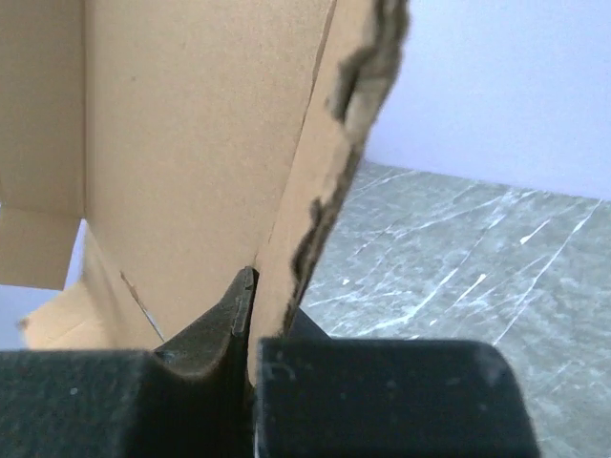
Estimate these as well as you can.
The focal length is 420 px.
Between the spot at (547,217) and the spot at (573,367), what's the distance (inches)? Just the number. 8.8
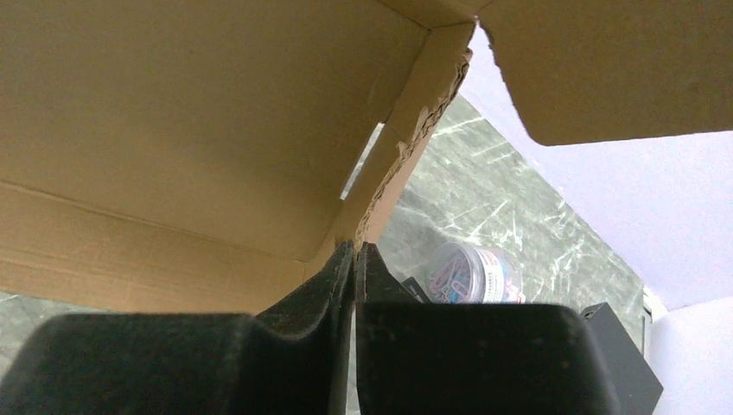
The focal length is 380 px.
Between the spot at (95,187) and the spot at (291,155), what's the distance (inches)? Just the number. 4.9
